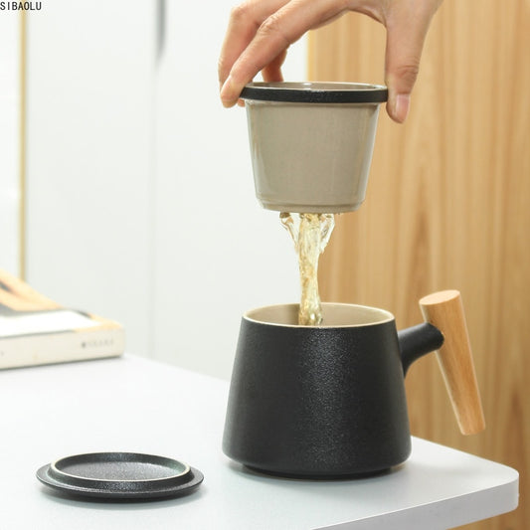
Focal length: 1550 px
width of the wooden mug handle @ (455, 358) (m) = 0.02
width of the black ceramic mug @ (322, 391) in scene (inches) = 4
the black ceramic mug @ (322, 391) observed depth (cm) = 78
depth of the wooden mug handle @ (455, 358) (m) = 0.84
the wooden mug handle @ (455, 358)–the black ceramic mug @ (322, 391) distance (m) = 0.10
